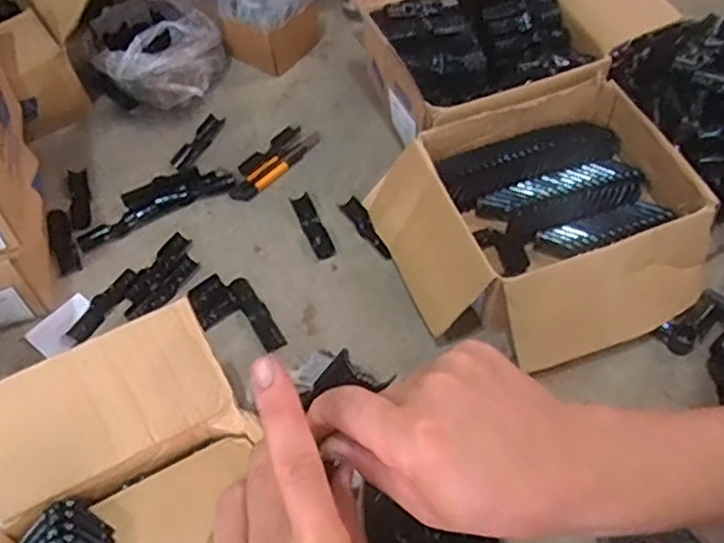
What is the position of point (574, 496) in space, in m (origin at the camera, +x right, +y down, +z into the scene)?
(0.096, 0.102, 0.312)

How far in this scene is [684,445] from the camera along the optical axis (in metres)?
0.325

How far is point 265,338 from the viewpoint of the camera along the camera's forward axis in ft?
3.095

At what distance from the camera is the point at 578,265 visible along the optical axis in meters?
0.830

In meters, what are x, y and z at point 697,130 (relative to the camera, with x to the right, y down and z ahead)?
(0.504, -0.212, 1.033)

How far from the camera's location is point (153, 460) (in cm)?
74.7

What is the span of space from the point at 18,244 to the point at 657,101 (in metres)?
0.941

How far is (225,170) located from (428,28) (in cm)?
39.6

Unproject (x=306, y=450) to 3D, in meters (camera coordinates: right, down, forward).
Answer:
(-0.024, 0.078, 0.300)

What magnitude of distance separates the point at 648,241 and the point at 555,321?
15.1 cm

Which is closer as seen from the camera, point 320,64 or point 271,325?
point 271,325

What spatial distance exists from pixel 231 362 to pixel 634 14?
0.841 metres

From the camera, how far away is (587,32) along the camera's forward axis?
1113mm

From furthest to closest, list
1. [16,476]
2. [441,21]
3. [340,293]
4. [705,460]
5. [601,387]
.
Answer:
[441,21] > [340,293] > [601,387] > [16,476] > [705,460]

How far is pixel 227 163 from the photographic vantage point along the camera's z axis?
1.134m

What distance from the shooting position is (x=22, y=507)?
68.9 cm

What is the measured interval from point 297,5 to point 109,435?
0.889 metres

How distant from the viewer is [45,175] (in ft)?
3.764

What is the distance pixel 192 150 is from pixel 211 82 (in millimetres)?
168

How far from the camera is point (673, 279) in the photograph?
0.887m

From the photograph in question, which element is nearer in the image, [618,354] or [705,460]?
[705,460]

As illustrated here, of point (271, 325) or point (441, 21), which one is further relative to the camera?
point (441, 21)

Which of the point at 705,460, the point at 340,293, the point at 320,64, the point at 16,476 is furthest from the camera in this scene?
the point at 320,64
